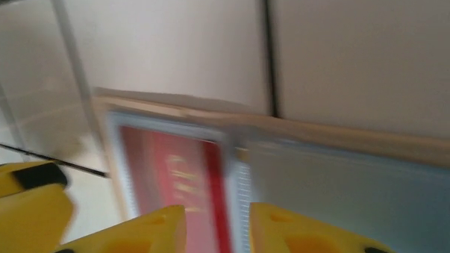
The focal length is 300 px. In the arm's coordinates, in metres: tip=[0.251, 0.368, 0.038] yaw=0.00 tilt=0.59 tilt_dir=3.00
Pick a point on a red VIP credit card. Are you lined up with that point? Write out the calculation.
Red VIP credit card: pixel (175, 169)
Spot straight below the gripper: (240, 193)
Gap right in the picture ≈ -0.029 m
Gap up in the picture ≈ 0.001 m
Picture right, in the arm's axes = (cos(yaw), sin(yaw)) = (cos(0.00), sin(0.00)) = (1.000, 0.000)
Picture up, in the arm's axes = (-sin(yaw), cos(yaw)) = (0.000, 1.000)
Move = gap right · picture right + gap up · picture up = -0.029 · (1.000, 0.000) + 0.001 · (0.000, 1.000) = (-0.029, 0.001) m
New position = tip + move = (0.251, 0.368) + (-0.029, 0.001) = (0.222, 0.369) m
Distance to move = √((-0.029)² + 0.001²) = 0.029 m
Lined up (within 0.02 m)? 0.029 ≥ 0.02, so no
